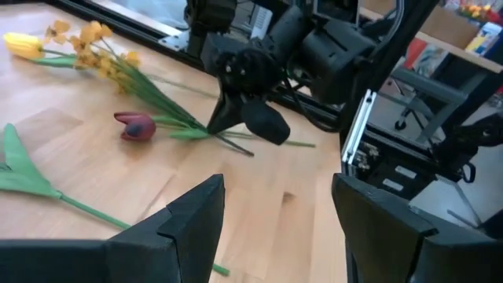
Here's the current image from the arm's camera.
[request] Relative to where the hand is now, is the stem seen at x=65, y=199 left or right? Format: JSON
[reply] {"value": "left"}
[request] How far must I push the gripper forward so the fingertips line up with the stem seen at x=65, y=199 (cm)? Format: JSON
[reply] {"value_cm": 11}
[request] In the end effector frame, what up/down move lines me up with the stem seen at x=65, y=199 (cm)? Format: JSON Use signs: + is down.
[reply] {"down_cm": 8}
